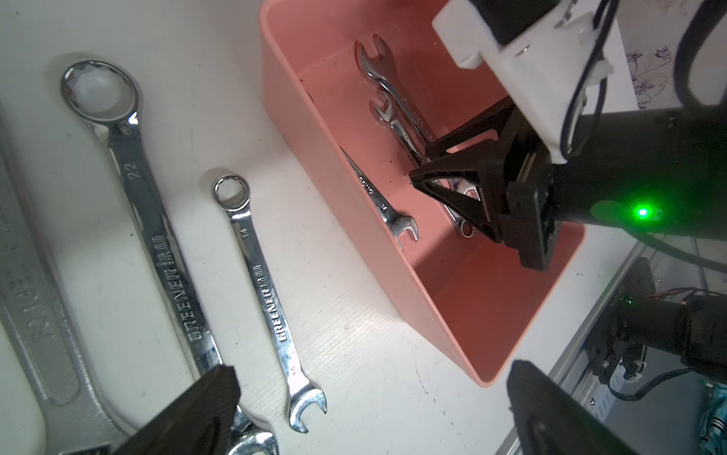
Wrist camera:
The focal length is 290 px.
Range to the point at column 355, row 222?
Options: 19 centimeters | 37 centimeters
Answer: 19 centimeters
I need the depth offset of the point at column 635, row 16 relative to the point at column 218, row 51, please.
Options: 69 centimeters | 108 centimeters | 28 centimeters | 44 centimeters
Answer: 28 centimeters
Compute the norm of the vector from the point at column 158, row 428 to the point at column 355, row 222.
Options: 13 centimeters | 23 centimeters
Answer: 13 centimeters
which one is more distant the point at column 493, row 406 or the point at column 590, row 402
Options: the point at column 590, row 402 | the point at column 493, row 406
Answer: the point at column 590, row 402
how far away is the point at column 158, row 428 from the camera in this shot
Options: 7 centimeters | 11 centimeters
Answer: 7 centimeters
